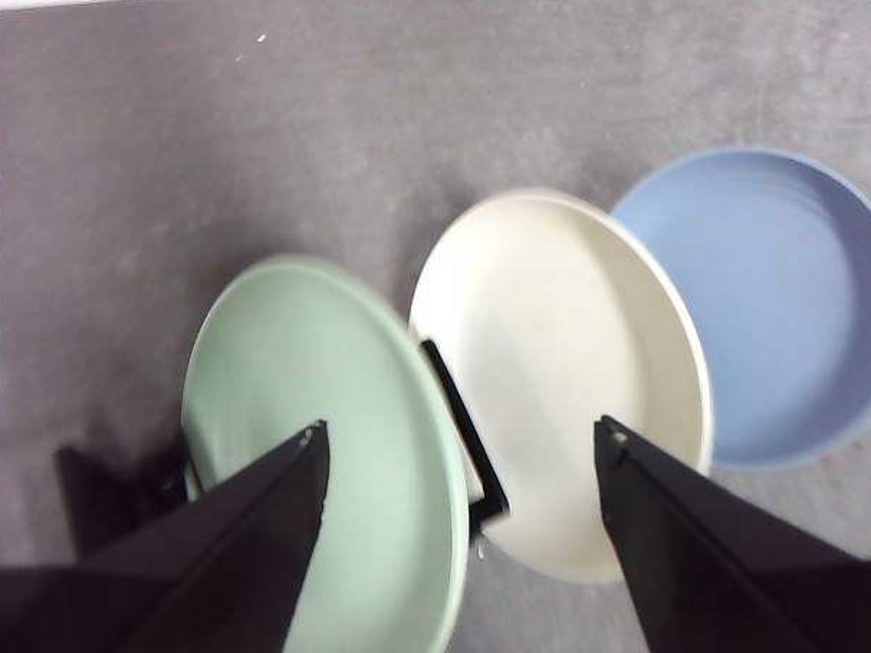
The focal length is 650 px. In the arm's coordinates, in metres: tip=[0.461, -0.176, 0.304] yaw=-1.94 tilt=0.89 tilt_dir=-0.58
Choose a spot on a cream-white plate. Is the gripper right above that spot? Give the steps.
Cream-white plate: pixel (569, 364)
Where the gripper would land: (358, 573)
Error right in the image ≈ 0.105 m
Error up in the image ≈ 0.106 m
Image right, in the arm's axes = (cos(yaw), sin(yaw)) = (cos(-1.94), sin(-1.94)) = (-0.361, -0.933)
Image up, in the arm's axes = (-sin(yaw), cos(yaw)) = (0.933, -0.361)
Move = error right × image right + error up × image up = 0.105 × (-0.361, -0.933) + 0.106 × (0.933, -0.361) = (0.061, -0.136) m
Goal = tip + move = (0.461, -0.176) + (0.061, -0.136) = (0.522, -0.312) m
Distance to move = √(0.061² + (-0.136)²) = 0.149 m
Lined up (within 0.02 m)? 0.149 ≥ 0.02, so no
